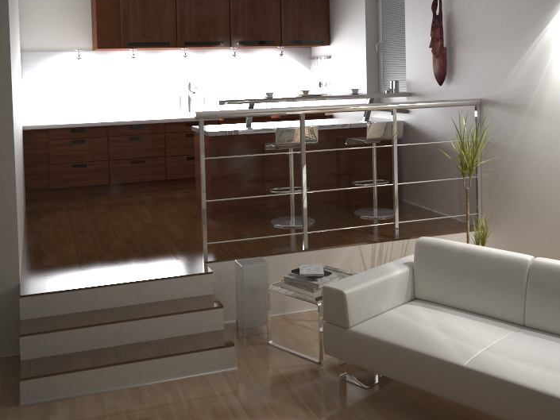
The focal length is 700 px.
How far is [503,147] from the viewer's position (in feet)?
17.5

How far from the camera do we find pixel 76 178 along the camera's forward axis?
7.45m

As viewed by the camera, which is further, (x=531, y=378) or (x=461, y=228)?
(x=461, y=228)

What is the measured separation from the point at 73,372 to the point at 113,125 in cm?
389

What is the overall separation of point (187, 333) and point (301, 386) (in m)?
0.82

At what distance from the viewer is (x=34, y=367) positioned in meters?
4.08

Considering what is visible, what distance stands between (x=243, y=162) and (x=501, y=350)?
3.28 metres

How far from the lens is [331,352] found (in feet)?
13.2

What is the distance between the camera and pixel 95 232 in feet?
19.5

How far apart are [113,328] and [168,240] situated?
1.36 m

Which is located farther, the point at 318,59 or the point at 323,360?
the point at 318,59

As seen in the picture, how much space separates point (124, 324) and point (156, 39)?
4.02 meters

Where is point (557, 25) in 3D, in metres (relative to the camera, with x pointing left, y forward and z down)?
(-1.88, 4.59, -1.24)

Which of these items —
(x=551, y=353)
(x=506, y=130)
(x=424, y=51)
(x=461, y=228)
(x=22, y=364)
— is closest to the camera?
(x=551, y=353)

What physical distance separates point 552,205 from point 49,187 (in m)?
5.00

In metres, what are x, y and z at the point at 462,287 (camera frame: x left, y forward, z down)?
(-1.03, 4.06, 0.42)

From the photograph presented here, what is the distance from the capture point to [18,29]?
23.0 ft

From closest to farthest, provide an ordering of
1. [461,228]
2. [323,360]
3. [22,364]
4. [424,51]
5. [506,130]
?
[22,364] < [323,360] < [506,130] < [461,228] < [424,51]

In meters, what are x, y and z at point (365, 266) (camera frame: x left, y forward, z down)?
(-0.65, 5.41, 0.41)

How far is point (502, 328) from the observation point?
379cm

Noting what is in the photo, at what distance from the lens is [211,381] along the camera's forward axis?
4213 millimetres

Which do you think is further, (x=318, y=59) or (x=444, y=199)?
(x=318, y=59)

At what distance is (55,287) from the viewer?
448cm
